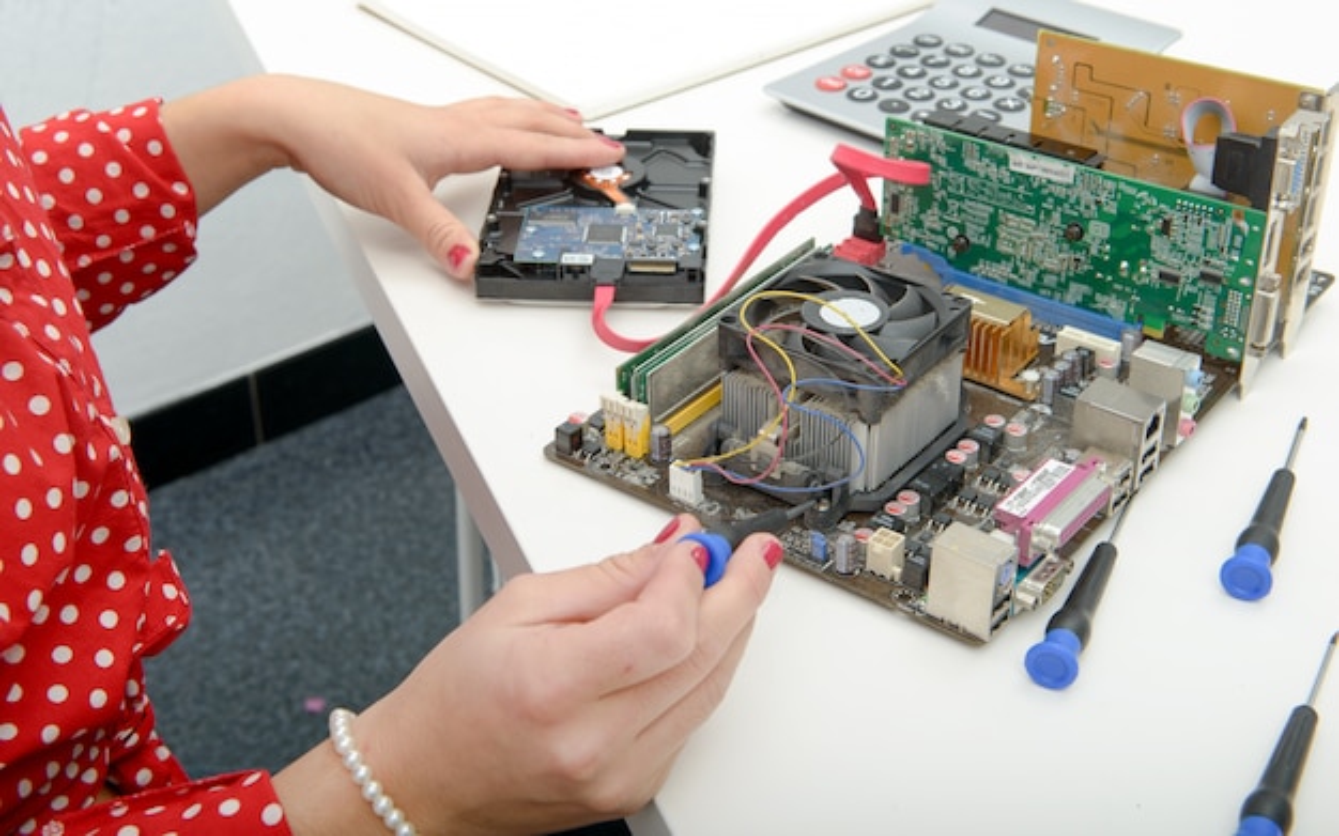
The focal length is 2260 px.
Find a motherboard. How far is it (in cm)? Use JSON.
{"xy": [976, 353], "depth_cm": 87.1}
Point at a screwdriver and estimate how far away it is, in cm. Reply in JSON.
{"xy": [1074, 618], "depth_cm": 76.9}
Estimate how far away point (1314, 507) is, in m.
0.826
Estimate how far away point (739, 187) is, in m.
1.026
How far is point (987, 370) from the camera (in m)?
0.871
